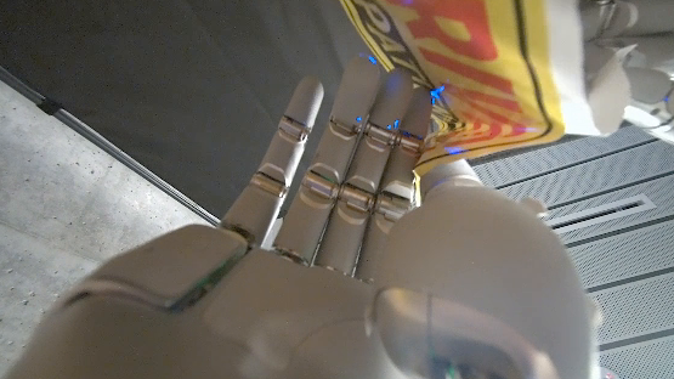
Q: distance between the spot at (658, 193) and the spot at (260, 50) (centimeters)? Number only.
169
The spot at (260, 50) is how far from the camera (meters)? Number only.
0.54
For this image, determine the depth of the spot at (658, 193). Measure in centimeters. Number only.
111
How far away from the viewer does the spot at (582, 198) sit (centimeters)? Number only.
123
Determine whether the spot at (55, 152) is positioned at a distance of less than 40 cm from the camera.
No
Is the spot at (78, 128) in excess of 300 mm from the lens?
Yes
